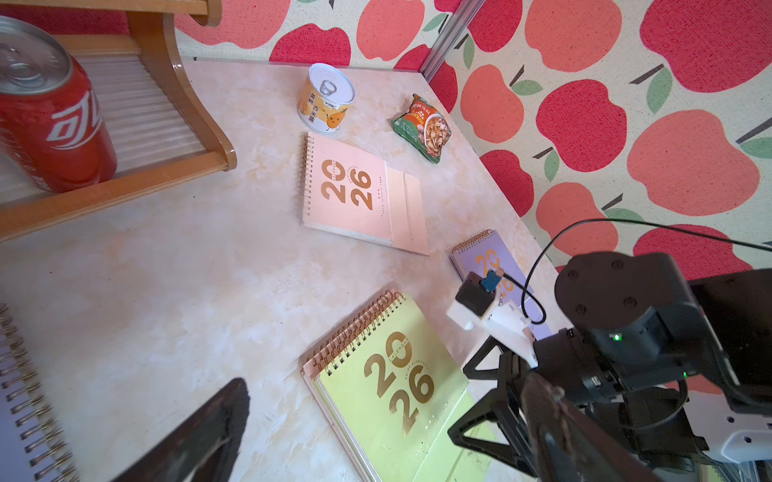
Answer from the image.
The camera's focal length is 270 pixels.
**The red cola can sits on which side of the fingers, left or right?**
Left, that's it.

**Distance the end effector must still advance to draw level with the red cola can (cm)?**
12.9 cm more.

**How far above or below the gripper's pointing line is the red cola can in the wrist camera image (cm)?**
Approximately 7.6 cm up.

